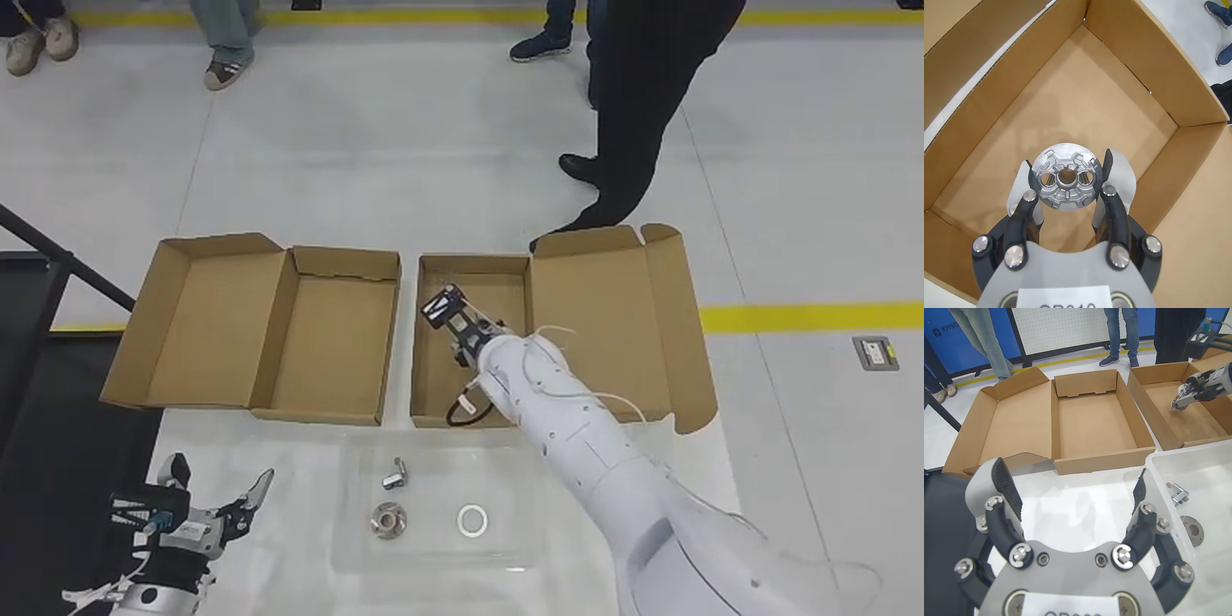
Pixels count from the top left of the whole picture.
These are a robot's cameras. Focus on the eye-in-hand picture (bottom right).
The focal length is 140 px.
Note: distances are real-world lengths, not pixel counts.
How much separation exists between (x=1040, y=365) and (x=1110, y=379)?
67.03 inches

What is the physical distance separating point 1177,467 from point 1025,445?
13.41 inches

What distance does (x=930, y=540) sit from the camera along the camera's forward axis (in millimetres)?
446

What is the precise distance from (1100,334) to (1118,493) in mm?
2071

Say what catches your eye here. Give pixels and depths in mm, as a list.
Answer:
- bin [1152, 462]: 251 mm

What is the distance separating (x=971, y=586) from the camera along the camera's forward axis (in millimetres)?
56

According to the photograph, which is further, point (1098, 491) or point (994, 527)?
point (1098, 491)

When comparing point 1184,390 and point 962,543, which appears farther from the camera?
point 962,543

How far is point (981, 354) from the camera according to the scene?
1460 mm

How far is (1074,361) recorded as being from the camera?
5.467ft

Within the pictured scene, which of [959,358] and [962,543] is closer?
[962,543]

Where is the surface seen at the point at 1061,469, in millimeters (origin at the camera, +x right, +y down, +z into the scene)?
(-37, 16, 310)

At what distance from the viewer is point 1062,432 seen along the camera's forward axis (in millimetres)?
415

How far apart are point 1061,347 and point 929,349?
144.8 cm

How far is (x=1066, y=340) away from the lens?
159.9 centimetres

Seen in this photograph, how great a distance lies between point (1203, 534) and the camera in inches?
10.09

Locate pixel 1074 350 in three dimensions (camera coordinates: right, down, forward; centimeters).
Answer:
(-4.2, -140.5, 172.4)

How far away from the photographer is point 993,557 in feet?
0.833
